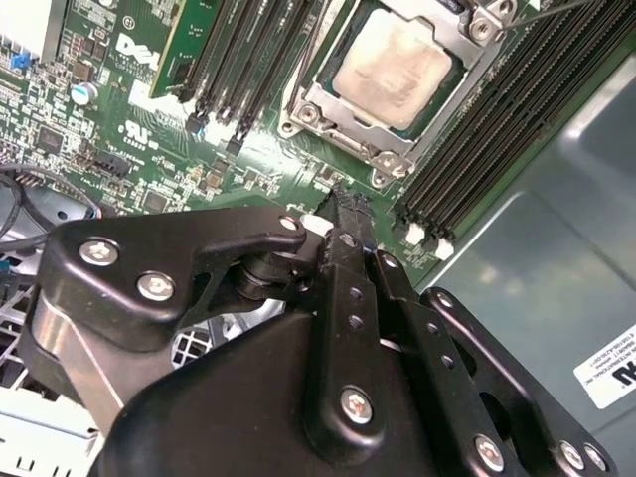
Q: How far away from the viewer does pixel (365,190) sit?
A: 215 mm
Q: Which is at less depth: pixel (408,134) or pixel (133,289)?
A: pixel (133,289)
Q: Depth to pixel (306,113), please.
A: 186 mm
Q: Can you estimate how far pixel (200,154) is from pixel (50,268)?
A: 147 mm
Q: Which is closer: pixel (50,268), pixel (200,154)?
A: pixel (50,268)
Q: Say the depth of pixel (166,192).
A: 215 mm
